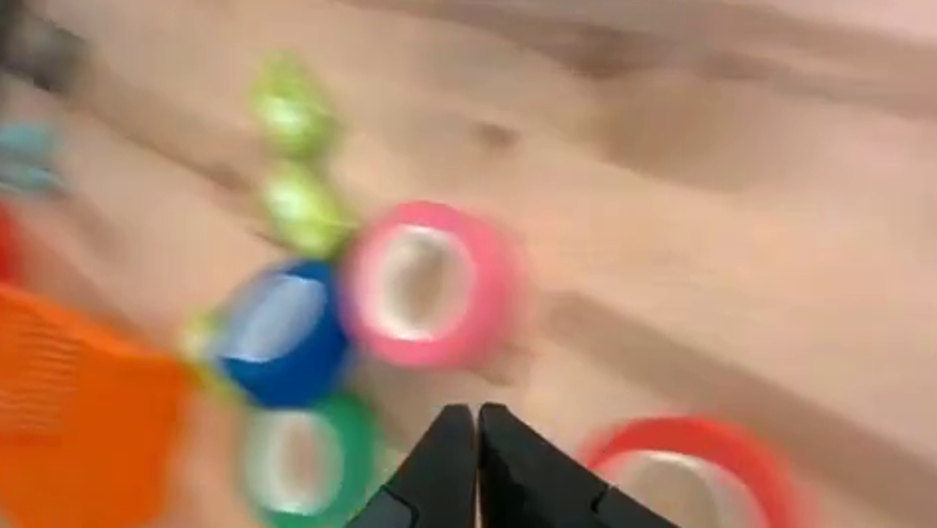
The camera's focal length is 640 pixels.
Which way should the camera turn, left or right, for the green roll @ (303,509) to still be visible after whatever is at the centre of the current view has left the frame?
left
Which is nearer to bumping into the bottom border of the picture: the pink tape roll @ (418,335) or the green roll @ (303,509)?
the green roll
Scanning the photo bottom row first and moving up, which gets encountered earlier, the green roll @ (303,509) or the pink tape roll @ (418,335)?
the green roll
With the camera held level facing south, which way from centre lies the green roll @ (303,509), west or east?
east
